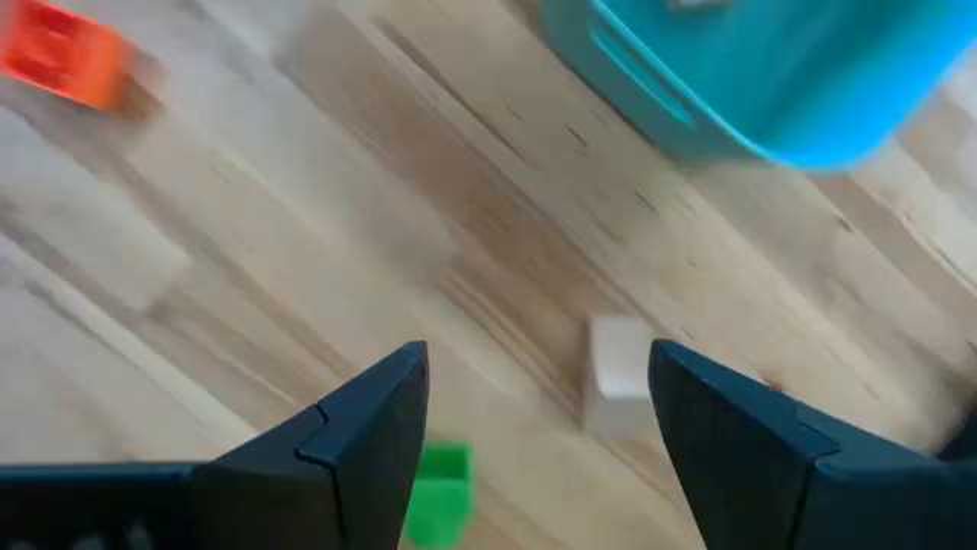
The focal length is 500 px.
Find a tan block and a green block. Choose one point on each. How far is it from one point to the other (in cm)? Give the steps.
Tan block: at (619, 375), depth: about 22.1 cm
Green block: at (440, 488), depth: about 20.3 cm
Offset across the image: about 8.9 cm
Depth offset = 22.1 - 20.3 = 1.8 cm
Distance = sqrt(offset across the image^2 + depth offset^2) = sqrt(8.9^2 + 1.8^2) = 9.1 cm
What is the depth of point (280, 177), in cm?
22.3
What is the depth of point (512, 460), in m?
0.24
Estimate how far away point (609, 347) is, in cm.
23.5
